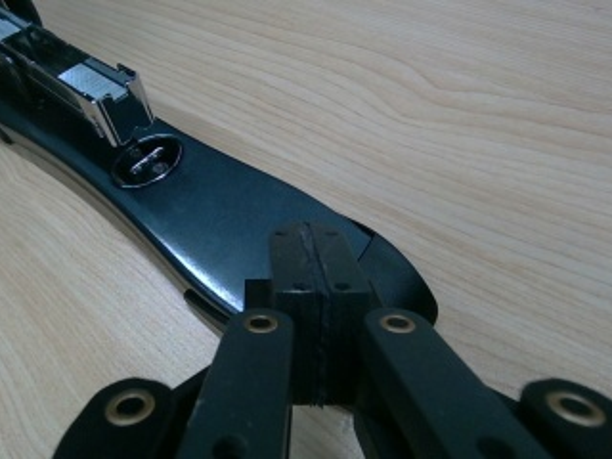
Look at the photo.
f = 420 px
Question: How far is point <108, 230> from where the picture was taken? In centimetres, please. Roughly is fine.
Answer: 15 centimetres

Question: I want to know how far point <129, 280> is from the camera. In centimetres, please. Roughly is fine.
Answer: 14 centimetres

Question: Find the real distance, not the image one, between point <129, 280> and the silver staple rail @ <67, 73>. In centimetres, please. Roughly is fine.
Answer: 7 centimetres

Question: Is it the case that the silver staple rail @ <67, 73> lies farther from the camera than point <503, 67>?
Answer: No

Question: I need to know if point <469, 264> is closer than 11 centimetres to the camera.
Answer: No

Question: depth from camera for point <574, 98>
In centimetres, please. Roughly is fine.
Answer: 18 centimetres

